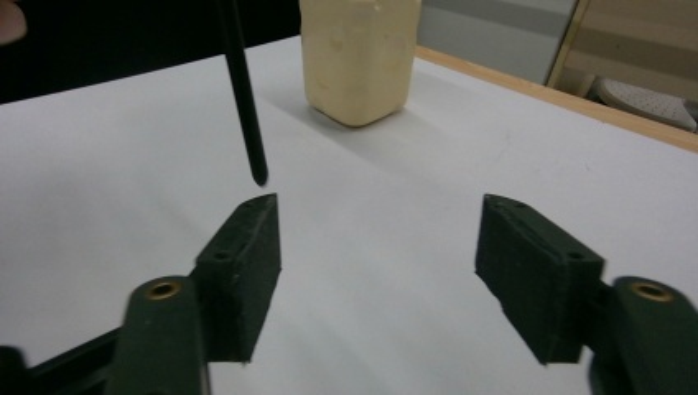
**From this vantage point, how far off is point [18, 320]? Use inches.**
Maybe 7.0 in.

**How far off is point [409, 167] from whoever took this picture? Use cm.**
It's 28.4 cm away.

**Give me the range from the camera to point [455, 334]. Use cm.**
17.6 cm.

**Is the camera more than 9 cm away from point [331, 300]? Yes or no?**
yes

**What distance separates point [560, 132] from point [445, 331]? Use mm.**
Looks like 247 mm.

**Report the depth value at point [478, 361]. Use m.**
I'd say 0.166 m.

